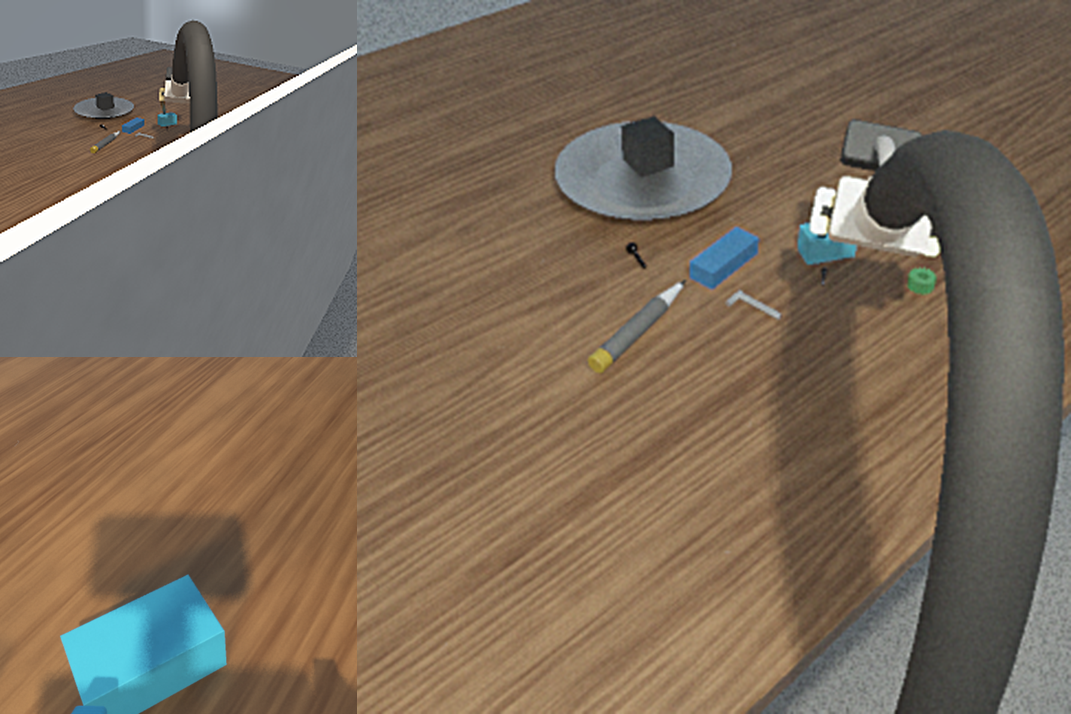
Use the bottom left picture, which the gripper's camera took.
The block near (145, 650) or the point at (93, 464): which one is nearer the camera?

the block near (145, 650)

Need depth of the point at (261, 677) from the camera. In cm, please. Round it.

approx. 16 centimeters

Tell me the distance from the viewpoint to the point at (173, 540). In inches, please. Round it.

approx. 8 inches

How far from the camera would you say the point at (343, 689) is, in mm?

approx. 153 millimeters

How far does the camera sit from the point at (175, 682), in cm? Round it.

approx. 15 centimeters

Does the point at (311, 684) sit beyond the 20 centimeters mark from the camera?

no

